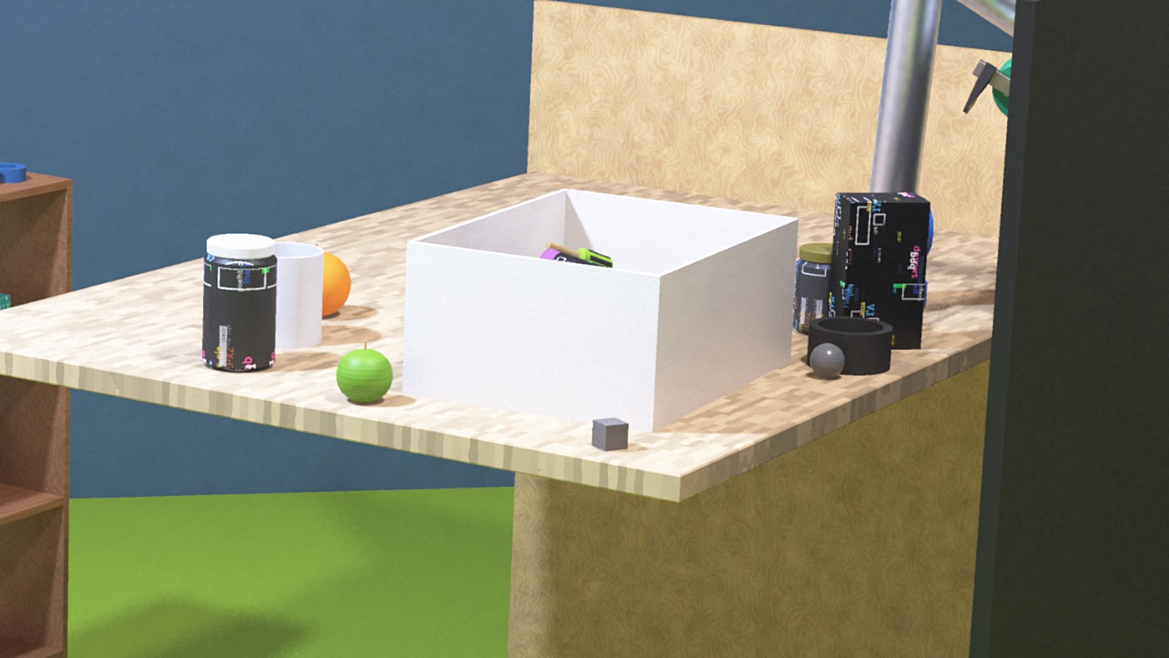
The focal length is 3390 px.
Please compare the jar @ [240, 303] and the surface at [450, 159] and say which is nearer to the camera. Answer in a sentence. Measured from the camera, the closer of the jar @ [240, 303] and the surface at [450, 159] is the jar @ [240, 303].
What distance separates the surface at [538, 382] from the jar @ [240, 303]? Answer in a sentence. The estimated distance from the jar @ [240, 303] to the surface at [538, 382] is 0.36 m.
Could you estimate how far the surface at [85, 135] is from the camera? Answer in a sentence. In camera coordinates, the surface at [85, 135] has a depth of 6.37 m.
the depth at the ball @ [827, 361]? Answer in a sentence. In this image, the depth of the ball @ [827, 361] is roughly 3.85 m.
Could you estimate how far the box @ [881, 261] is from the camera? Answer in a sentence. The camera is separated from the box @ [881, 261] by 4.00 m.
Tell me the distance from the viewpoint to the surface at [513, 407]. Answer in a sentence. Relative to the camera, the surface at [513, 407] sits at a depth of 3.66 m.
